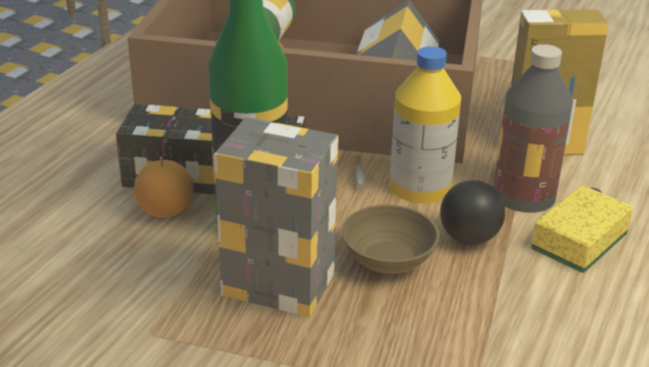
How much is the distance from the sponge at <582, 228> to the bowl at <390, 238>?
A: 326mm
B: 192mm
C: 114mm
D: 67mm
B
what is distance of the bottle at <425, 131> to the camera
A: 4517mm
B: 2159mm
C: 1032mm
C
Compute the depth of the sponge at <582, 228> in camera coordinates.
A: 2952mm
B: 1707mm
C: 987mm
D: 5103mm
C
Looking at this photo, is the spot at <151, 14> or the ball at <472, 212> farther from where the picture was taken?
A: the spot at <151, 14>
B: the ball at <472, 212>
A
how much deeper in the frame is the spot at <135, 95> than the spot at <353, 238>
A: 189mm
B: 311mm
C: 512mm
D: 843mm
A
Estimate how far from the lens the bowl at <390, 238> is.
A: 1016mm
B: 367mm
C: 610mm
A
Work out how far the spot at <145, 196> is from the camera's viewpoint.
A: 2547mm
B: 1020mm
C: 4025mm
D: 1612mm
B
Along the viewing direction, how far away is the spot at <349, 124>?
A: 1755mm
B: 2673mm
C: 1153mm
C
